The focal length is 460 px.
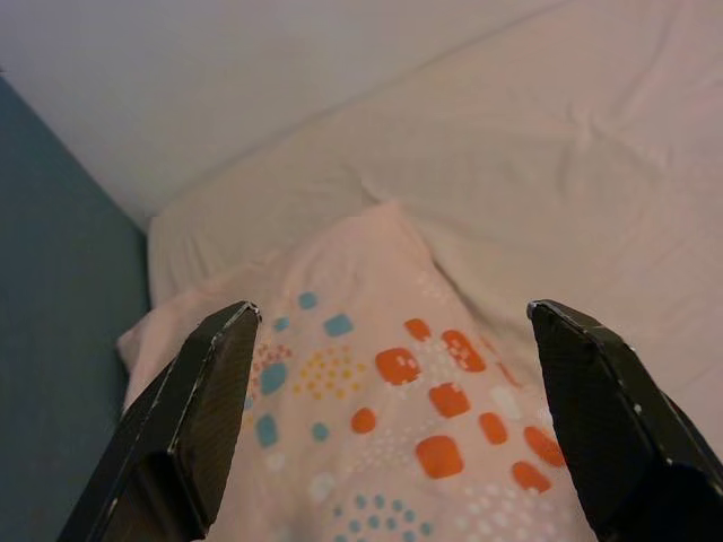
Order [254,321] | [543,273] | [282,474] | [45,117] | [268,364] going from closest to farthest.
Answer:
[254,321] → [282,474] → [268,364] → [543,273] → [45,117]

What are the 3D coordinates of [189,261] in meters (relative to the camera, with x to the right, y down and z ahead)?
(-0.284, -0.017, 0.746)

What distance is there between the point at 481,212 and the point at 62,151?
0.617 meters

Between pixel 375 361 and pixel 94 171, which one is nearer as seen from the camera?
pixel 375 361

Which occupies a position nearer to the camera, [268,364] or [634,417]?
[634,417]

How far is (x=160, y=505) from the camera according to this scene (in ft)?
0.228

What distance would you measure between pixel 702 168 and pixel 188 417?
26.97 inches

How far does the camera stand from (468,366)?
1.229 ft

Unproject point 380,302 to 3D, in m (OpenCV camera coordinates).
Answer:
(0.013, 0.028, 0.433)

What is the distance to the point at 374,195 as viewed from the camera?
720 mm

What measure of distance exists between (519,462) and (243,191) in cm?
65.0

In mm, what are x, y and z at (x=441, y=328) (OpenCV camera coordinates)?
(66, 49, 407)

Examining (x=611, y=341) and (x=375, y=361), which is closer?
(x=611, y=341)

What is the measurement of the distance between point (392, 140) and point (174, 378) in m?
0.754

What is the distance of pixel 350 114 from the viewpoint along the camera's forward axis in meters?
0.849

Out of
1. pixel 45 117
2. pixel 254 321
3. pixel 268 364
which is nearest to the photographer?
pixel 254 321

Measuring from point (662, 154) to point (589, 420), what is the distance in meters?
0.651

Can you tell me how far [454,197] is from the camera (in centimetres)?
66.0

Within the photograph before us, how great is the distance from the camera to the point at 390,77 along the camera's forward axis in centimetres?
84.6

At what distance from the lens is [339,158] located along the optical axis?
795 millimetres

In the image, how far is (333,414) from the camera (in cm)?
35.4

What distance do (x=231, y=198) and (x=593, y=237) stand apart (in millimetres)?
578

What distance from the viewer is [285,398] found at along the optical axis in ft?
1.231
